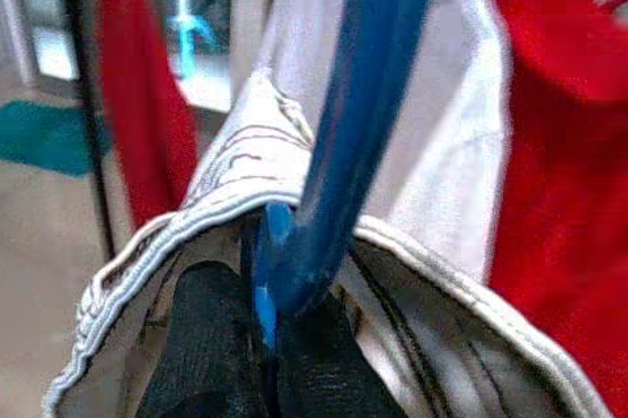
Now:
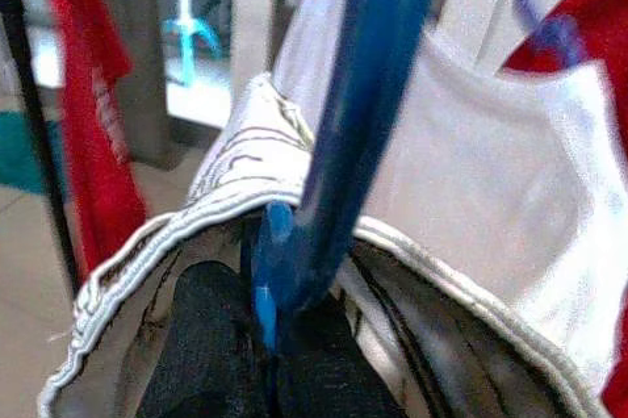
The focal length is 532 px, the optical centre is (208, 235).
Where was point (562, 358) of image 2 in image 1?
on the gripper
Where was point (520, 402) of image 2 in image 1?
on the gripper
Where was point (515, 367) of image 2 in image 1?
on the gripper
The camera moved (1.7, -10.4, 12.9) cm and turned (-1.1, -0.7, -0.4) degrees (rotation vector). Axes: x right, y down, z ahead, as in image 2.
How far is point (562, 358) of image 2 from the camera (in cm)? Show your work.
In image 1: it moves with the camera, so can't triangulate
Depth by eye ~ 7.0 cm
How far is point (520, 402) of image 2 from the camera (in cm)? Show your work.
In image 1: it moves with the camera, so can't triangulate
Depth by eye ~ 8.0 cm
